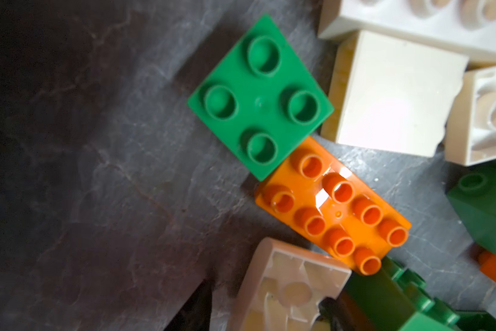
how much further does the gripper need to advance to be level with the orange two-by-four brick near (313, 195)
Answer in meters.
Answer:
0.006 meters
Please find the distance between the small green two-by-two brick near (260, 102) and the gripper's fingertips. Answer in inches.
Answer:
3.1 inches
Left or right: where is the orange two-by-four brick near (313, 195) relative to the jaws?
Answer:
right
